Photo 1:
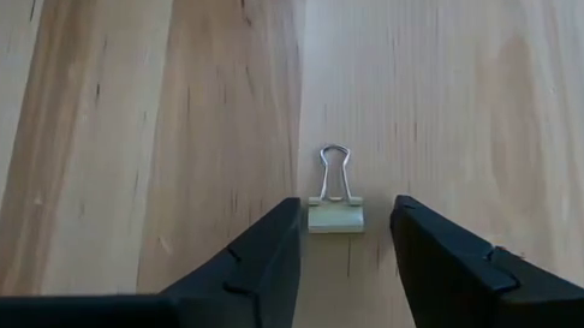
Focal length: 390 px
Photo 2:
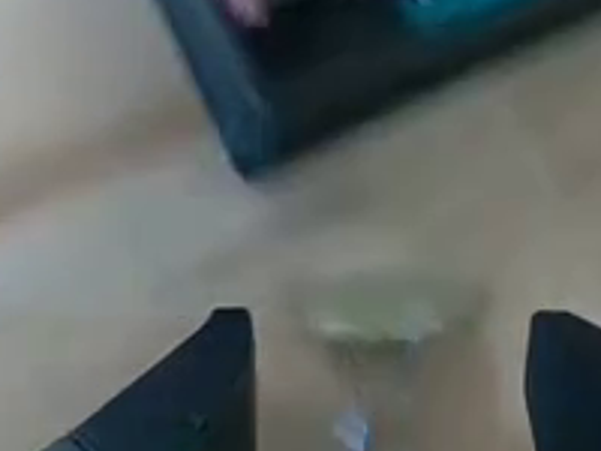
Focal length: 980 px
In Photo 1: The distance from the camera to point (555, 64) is 11 centimeters.
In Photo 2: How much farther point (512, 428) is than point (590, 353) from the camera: 3 centimeters.
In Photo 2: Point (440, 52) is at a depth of 12 centimeters.
